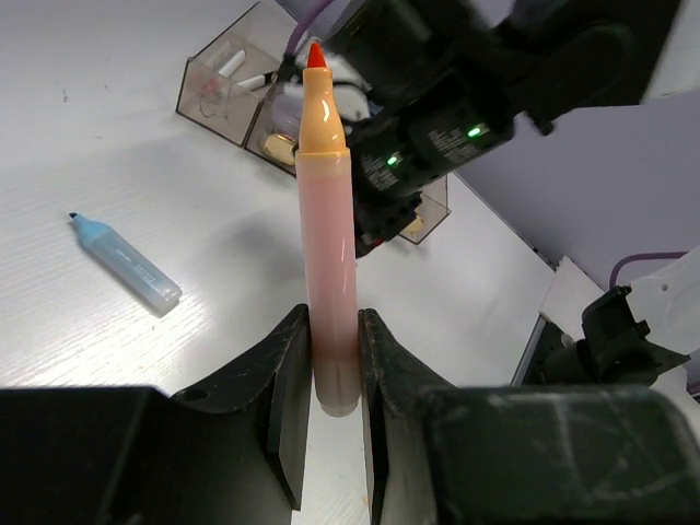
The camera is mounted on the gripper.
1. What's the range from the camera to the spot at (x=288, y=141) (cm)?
45.3 cm
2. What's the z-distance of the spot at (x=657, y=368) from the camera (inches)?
15.6 in
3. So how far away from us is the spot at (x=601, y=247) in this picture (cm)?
69.1 cm
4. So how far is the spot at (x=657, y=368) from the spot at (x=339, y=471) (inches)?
12.3 in
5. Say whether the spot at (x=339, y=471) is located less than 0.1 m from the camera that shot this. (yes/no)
no
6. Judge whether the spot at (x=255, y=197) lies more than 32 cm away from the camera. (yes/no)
yes
